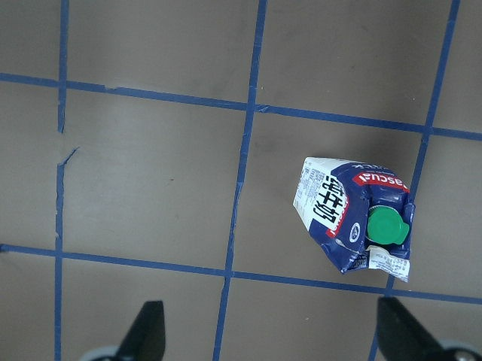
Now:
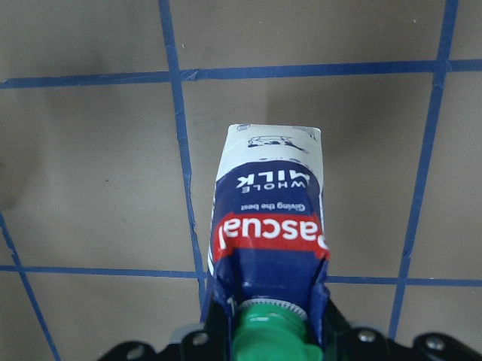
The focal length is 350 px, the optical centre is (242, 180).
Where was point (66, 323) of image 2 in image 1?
[83, 316]
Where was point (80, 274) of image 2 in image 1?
[117, 264]
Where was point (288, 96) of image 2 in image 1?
[327, 134]
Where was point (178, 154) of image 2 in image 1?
[237, 165]
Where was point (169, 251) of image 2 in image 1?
[206, 248]
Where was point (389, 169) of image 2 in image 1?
hidden
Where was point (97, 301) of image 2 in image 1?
[124, 294]
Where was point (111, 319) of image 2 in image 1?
[131, 314]
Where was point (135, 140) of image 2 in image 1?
[206, 149]
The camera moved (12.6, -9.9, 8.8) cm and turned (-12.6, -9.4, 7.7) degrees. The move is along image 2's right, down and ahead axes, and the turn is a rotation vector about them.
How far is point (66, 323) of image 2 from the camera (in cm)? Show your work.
In image 1: (83, 316)
Lens distortion: small
Without the rotation = (83, 316) rotated by (12.6, 9.4, -7.7) degrees = (168, 242)
Parallax in x = 168 - 66 = 102 px
Pixels from centre = 168 - 242 = -74 px
Depth = (focal length × move right - pixels from centre × move ahead) / parallax = (350 × 12.6 - (-74) × 8.8) / 102 = (4410 - (-651.2)) / 102 = 5061.2 / 102 = 49.6 cm
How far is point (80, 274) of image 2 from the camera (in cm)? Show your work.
In image 1: (117, 264)
Lens distortion: small
Without the rotation = (117, 264) rotated by (12.6, 9.4, -7.7) degrees = (188, 195)
Parallax in x = 188 - 80 = 108 px
Pixels from centre = 188 - 242 = -54 px
Depth = (focal length × move right - pixels from centre × move ahead) / parallax = (350 × 12.6 - (-54) × 8.8) / 108 = (4410 - (-475.2)) / 108 = 4885.2 / 108 = 45.2 cm
